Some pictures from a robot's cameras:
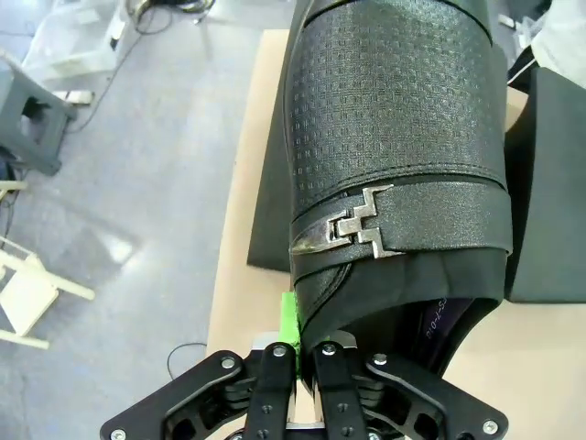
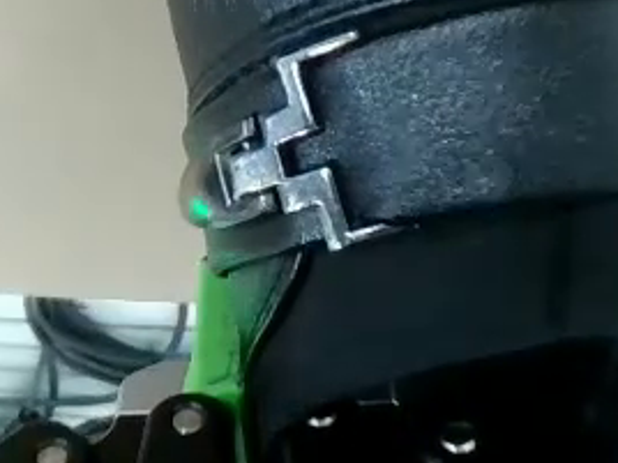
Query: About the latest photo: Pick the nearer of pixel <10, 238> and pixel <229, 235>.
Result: pixel <229, 235>
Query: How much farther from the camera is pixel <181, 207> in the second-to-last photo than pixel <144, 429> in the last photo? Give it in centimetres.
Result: 110.0 centimeters
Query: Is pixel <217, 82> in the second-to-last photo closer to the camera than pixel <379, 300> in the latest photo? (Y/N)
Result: N
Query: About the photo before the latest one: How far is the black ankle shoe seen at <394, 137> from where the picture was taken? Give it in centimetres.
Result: roughly 9.7 centimeters
